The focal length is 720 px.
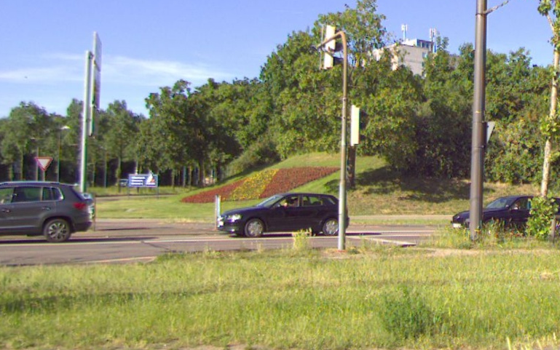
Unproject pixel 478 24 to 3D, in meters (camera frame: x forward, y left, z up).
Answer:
(17.06, -4.80, 3.57)

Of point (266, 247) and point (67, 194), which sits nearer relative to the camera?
point (266, 247)

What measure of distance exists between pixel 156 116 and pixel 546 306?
174ft

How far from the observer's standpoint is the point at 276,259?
492 inches

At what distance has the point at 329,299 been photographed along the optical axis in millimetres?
7749

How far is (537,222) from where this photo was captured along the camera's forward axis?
17.5 meters

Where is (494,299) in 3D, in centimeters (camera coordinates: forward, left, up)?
(728, -223, -127)

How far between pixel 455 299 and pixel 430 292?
1.59 feet

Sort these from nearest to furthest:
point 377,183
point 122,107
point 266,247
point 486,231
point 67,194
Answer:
point 266,247 < point 486,231 < point 67,194 < point 377,183 < point 122,107

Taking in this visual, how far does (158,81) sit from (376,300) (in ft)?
171

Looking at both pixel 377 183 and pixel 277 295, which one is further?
pixel 377 183

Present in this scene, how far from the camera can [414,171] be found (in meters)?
46.1

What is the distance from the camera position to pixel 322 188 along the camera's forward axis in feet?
149

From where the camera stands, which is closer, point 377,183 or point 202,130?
point 377,183

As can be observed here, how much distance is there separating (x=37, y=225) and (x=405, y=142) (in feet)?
80.6

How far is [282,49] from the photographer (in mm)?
58670

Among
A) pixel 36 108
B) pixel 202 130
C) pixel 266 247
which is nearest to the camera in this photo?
pixel 266 247

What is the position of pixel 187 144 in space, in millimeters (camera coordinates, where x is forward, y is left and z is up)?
(58825, 6806, 2266)

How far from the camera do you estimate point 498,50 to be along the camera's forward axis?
2274 inches

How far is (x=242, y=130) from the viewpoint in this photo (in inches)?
2704

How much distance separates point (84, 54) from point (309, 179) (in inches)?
930

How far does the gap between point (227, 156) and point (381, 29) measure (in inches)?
1086

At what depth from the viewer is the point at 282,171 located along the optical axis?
5116 cm
